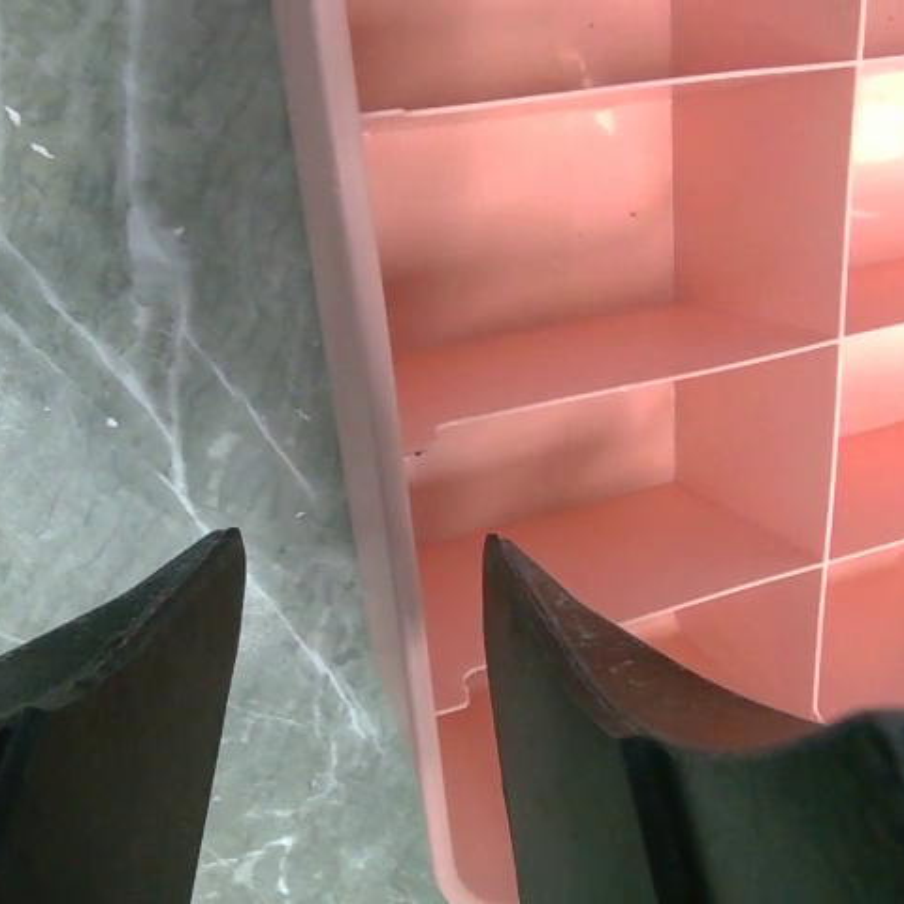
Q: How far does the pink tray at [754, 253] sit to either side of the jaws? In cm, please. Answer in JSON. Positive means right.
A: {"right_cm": 10.0}
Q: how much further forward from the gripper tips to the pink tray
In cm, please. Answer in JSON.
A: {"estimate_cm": 9.8}
